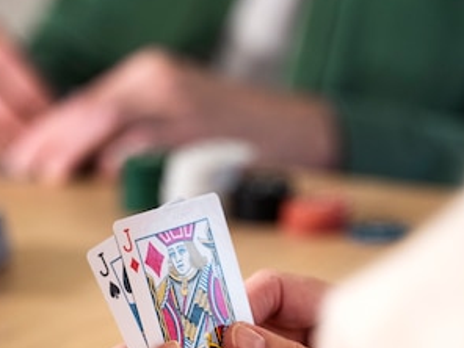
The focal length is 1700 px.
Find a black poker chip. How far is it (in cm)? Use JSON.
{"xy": [261, 195], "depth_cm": 99.4}
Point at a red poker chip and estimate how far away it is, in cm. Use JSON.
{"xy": [314, 213], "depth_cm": 98.3}
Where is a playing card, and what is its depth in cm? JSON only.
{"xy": [190, 292], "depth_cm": 66.6}
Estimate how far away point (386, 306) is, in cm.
49.5
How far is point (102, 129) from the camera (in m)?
1.109
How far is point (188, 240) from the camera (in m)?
0.674
